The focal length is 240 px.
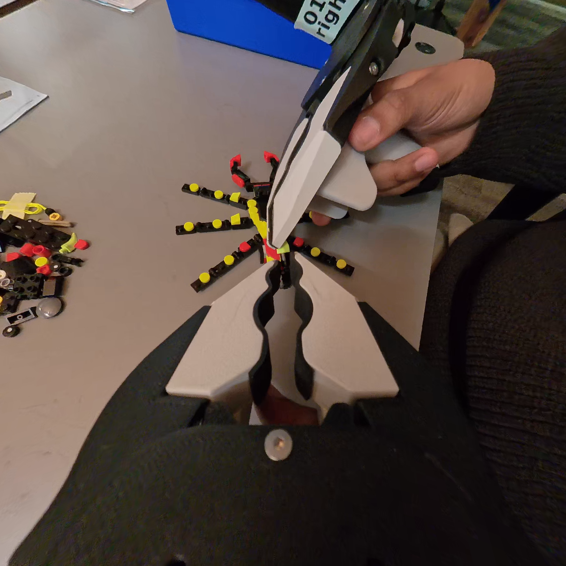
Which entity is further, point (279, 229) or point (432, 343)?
point (432, 343)

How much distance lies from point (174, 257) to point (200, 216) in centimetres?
4.7

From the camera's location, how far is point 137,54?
301 mm

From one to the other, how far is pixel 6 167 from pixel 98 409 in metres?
0.238

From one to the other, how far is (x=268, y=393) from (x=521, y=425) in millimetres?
149

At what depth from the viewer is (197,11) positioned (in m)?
0.303

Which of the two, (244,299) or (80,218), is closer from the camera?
(244,299)

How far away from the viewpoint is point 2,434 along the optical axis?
0.144 m

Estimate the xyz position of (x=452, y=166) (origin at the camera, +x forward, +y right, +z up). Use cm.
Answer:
(20.7, 14.8, 10.2)

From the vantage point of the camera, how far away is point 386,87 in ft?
0.541

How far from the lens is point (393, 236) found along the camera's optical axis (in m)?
0.236

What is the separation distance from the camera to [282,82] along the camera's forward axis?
1.026ft

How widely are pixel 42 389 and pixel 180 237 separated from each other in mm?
140

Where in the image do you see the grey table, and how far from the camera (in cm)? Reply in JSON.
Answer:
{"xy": [138, 122], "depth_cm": 25.6}

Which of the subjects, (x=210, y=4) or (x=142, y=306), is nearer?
(x=142, y=306)

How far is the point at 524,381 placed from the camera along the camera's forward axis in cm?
14.0

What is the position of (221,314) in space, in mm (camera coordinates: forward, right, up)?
(90, -23, -12)

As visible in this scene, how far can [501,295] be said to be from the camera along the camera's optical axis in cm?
17.7
